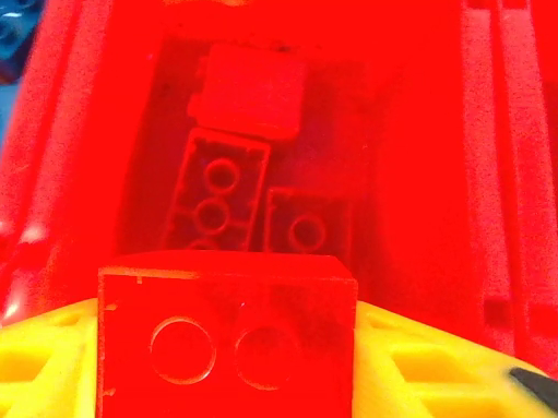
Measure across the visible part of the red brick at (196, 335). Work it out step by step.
Real span ≈ 4.6 cm
Opposite edges: (98, 335), (353, 335)
Span in pixels = 353 - 98 = 255 px
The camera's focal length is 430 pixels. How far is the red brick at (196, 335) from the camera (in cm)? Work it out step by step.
Depth = focal length * real span / span in pixels = 430 * 4.6 / 255 = 7.8 cm
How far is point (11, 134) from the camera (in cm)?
11.2
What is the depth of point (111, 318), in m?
0.077
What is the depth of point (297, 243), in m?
0.158
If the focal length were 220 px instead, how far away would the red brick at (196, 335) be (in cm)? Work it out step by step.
Depth = focal length * real span / span in pixels = 220 * 4.6 / 255 = 4.0 cm
